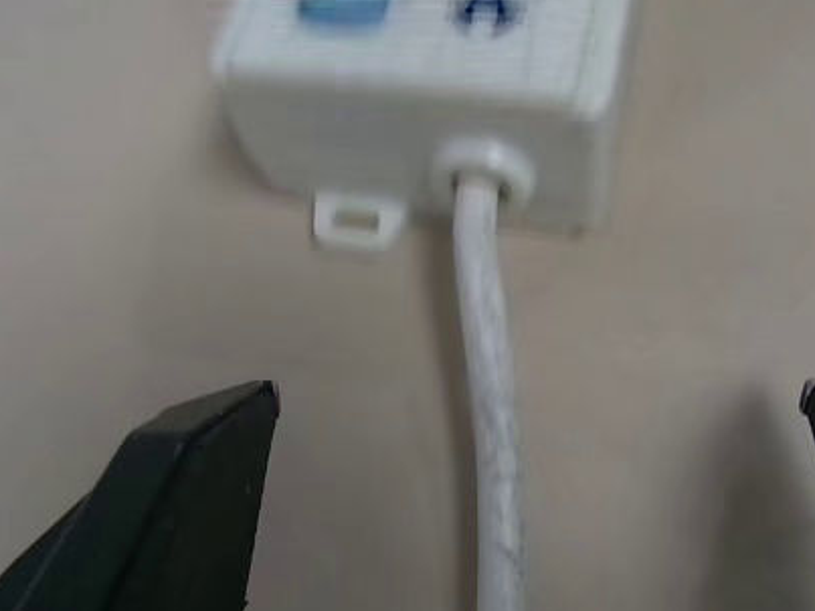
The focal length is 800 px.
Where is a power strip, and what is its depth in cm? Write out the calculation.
Location: (427, 33)
Edge pixels: (213, 56), (623, 56)
Size in pixels = 623 − 213 = 410 px
Real size ≈ 6.1 cm
Distance = focal length × real size ÷ size in pixels = 800 × 6.1 ÷ 410 = 11.9 cm
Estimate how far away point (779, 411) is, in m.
0.117
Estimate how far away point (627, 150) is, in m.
0.137
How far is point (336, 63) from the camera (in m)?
0.116
